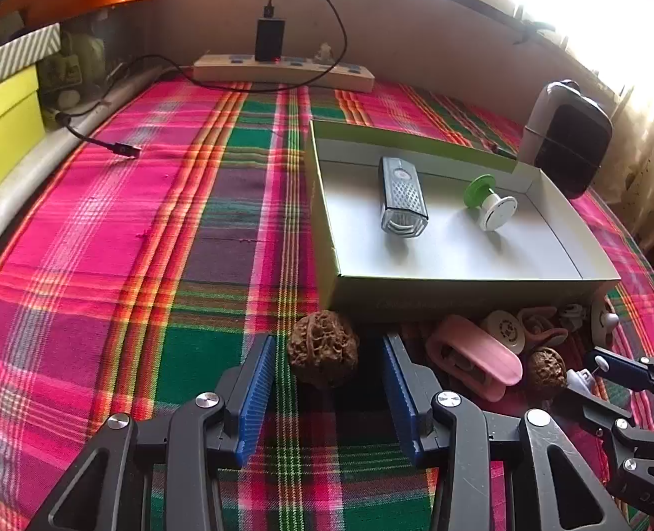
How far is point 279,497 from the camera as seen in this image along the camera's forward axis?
8.9cm

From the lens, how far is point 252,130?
0.822 ft

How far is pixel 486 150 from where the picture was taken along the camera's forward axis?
33.5 centimetres

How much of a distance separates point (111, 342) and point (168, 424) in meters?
0.070

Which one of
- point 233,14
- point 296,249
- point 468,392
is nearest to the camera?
point 468,392

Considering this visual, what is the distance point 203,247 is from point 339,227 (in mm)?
80

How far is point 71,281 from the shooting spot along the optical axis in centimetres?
12.5

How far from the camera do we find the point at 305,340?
0.368 ft

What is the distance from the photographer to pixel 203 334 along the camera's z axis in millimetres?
127

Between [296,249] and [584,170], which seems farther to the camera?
[584,170]

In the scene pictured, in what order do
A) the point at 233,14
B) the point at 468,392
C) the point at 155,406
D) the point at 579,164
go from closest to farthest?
the point at 155,406 < the point at 468,392 < the point at 579,164 < the point at 233,14

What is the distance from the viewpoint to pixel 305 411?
114 mm

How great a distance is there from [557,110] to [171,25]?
1.887 feet

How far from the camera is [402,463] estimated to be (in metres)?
0.104

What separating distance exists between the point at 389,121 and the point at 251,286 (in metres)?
0.267

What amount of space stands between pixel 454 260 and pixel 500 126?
426 mm

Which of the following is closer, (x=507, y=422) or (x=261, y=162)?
(x=507, y=422)

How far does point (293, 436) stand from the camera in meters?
0.106

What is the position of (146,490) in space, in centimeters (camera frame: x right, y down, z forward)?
(-4.8, 6.0, 5.4)

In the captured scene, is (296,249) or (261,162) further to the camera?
(261,162)

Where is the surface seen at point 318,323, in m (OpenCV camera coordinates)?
(-0.003, 0.022, 0.115)

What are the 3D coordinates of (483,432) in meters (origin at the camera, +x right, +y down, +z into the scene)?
(0.040, 0.042, 0.063)

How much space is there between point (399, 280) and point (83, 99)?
45.7cm
